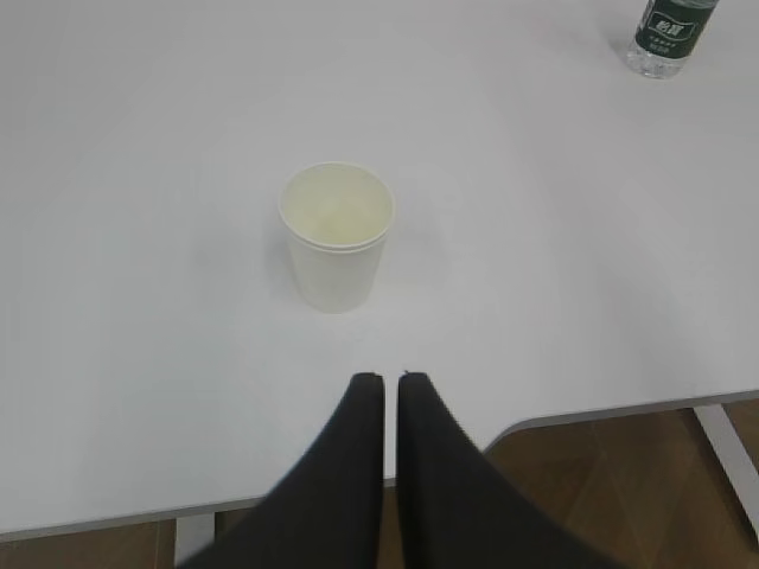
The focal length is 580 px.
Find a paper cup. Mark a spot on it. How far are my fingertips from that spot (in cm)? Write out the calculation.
Where the fingertips would meet: pixel (390, 418), depth ≈ 12.0 cm
Paper cup: pixel (336, 206), depth ≈ 40.6 cm
Forward = object depth - fingertip depth = 40.6 - 12.0 = 28.6 cm
Right of the fingertips ≈ -3.3 cm
Down from the fingertips ≈ -7.2 cm
Straight-line distance = sqrt(forward^2 + right^2 + down^2) = sqrt(28.6^2 + (-3.3)^2 + (-7.2)^2) = 29.7 cm
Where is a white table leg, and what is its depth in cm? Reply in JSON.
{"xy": [733, 456], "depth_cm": 113.1}
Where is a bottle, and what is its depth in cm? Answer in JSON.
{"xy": [670, 26], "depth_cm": 57.8}
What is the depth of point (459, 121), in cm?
55.2
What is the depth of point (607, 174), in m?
0.520
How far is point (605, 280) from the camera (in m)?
0.447
